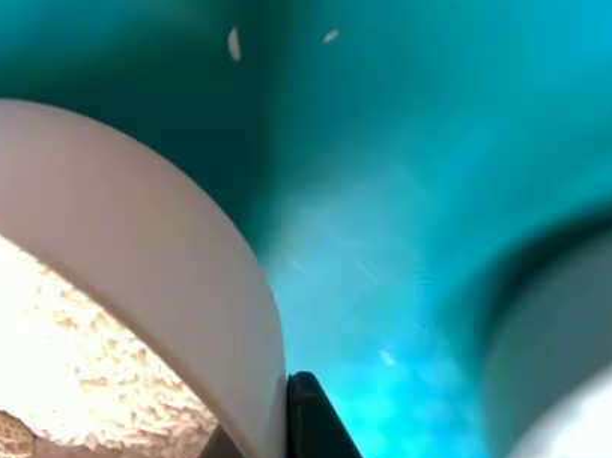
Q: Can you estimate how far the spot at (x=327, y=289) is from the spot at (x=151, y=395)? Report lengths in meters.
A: around 0.056 meters
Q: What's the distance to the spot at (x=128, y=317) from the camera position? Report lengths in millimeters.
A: around 60 millimeters
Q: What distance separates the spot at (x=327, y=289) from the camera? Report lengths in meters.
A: around 0.144 meters
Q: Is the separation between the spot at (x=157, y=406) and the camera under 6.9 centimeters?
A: no
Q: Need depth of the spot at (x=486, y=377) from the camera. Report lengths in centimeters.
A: around 13.9 centimeters
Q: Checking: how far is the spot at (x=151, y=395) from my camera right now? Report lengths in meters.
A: around 0.123 meters
